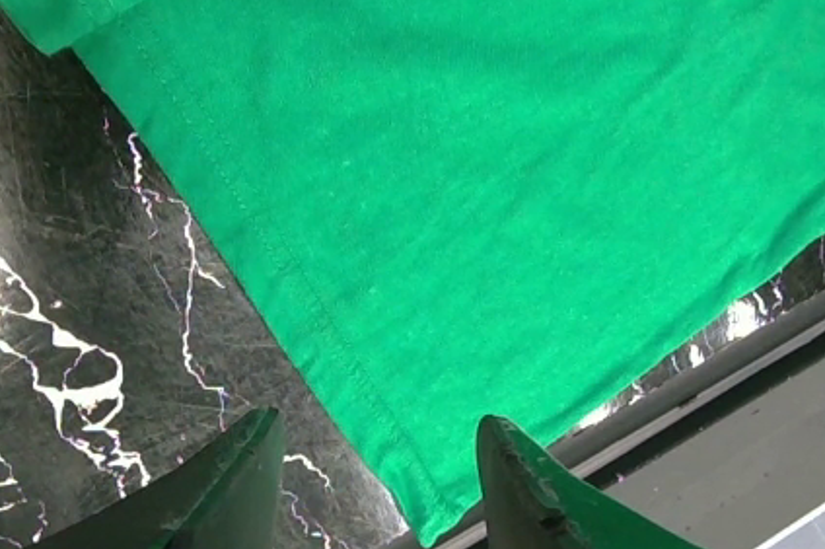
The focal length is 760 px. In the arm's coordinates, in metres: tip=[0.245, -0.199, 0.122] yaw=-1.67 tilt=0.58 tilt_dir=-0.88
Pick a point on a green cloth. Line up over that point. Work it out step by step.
Green cloth: at (495, 115)
Spot straight below the gripper: (235, 244)
Offset right in the image ~ 0.090 m
Offset up in the image ~ 0.034 m
Image right, in the arm's axes = (cos(yaw), sin(yaw)) = (cos(-1.67), sin(-1.67)) = (-0.099, -0.995)
Image up, in the arm's axes = (-sin(yaw), cos(yaw)) = (0.995, -0.099)
Move = offset right * image right + offset up * image up = 0.090 * (-0.099, -0.995) + 0.034 * (0.995, -0.099) = (0.025, -0.093) m
Target = tip + move = (0.245, -0.199) + (0.025, -0.093) = (0.270, -0.292) m
Length of the move = sqrt(0.025**2 + (-0.093)**2) = 0.096 m
Lined up before the move (within 0.02 m)? 0.096 >= 0.02, so no
